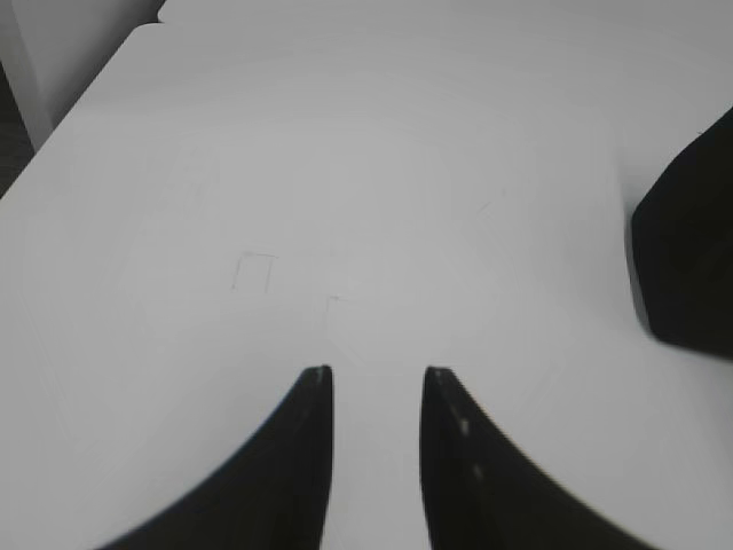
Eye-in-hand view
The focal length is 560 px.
sensor-to-surface at (448, 509) distance (centimetres): 8.9
the surface at (441, 351) ↔ the surface at (296, 120) distance (centimetres): 24.3
the surface at (687, 327)–the surface at (306, 438) distance (centimetres): 32.2
estimated depth of the surface at (296, 120) (centimetres): 47.2
estimated depth of the surface at (253, 331) (centimetres): 33.1
